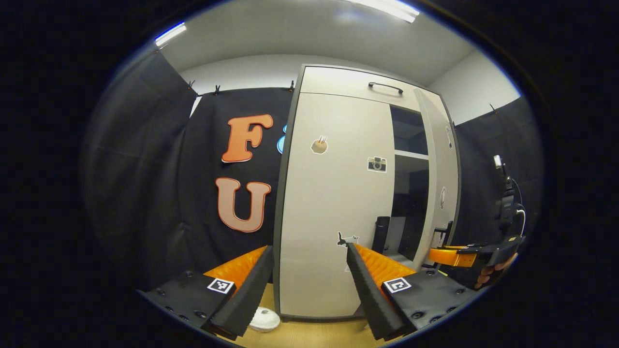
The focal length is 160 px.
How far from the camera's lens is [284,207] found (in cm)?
33.0

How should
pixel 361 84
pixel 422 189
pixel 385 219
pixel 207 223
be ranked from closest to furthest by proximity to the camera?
pixel 385 219 < pixel 361 84 < pixel 422 189 < pixel 207 223

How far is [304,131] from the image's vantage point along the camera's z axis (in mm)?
353

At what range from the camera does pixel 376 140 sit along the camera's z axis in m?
0.343

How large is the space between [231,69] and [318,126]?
1.678 meters

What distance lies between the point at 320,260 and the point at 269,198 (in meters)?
0.491

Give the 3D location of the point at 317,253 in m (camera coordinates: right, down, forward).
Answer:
(0.020, 0.203, 0.314)

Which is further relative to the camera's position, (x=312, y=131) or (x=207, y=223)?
(x=207, y=223)

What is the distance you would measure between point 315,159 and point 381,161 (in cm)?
15.7

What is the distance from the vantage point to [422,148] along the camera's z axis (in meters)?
0.541

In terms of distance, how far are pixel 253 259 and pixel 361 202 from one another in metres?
0.271

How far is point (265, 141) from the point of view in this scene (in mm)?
774

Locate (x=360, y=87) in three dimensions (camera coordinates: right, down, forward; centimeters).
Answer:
(15.0, -29.5, 36.9)

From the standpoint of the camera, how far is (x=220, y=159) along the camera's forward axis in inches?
29.31

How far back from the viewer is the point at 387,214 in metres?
0.317

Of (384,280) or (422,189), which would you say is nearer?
(384,280)

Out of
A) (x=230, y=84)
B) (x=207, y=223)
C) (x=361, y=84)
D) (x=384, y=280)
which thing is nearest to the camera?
(x=384, y=280)

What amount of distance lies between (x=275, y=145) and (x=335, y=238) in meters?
0.616

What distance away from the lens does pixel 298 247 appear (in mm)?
317

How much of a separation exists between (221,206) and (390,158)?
815 millimetres

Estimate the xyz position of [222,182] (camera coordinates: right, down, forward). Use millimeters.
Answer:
(-464, 44, 731)

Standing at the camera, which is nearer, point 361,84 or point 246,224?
point 361,84

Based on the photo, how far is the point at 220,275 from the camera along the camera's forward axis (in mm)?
75
